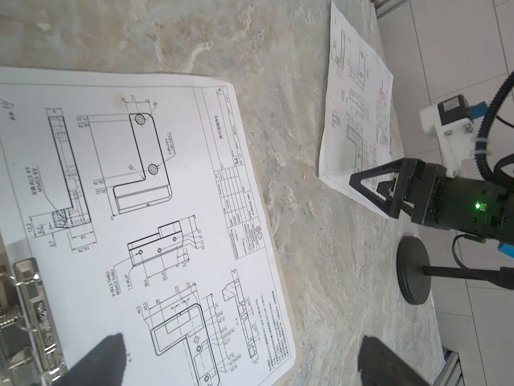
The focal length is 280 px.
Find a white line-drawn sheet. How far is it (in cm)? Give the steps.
Position in the image: (116, 163)
Endpoints: (34, 256), (259, 199)
Span in the image = √((259 - 34)² + (256 - 199)²) = 232 px
Actual span ≈ 19.5 cm
Distance from the camera = focal length × actual span / span in the image = 280 × 19.5 / 232 = 23.5 cm
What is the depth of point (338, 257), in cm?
38.6
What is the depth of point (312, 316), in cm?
33.6
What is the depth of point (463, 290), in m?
0.597
